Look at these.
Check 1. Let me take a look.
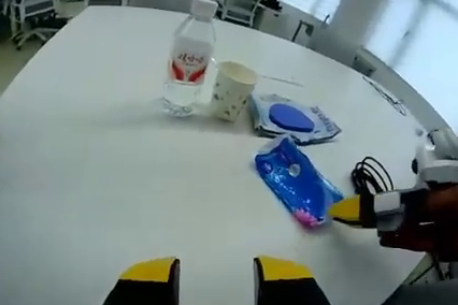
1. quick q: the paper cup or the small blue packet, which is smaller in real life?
The paper cup
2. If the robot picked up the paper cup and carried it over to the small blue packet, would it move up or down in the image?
Down
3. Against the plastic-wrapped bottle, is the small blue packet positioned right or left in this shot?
Right
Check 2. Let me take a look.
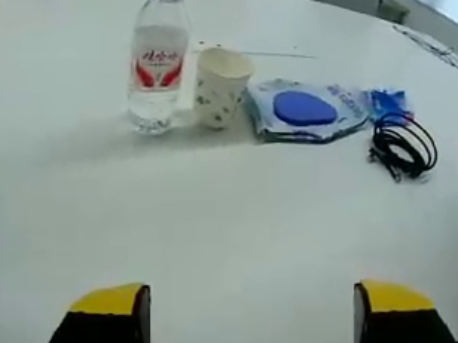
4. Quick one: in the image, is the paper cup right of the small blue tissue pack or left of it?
Left
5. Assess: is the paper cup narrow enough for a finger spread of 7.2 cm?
Yes
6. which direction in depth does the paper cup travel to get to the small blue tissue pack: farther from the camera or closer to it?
Farther
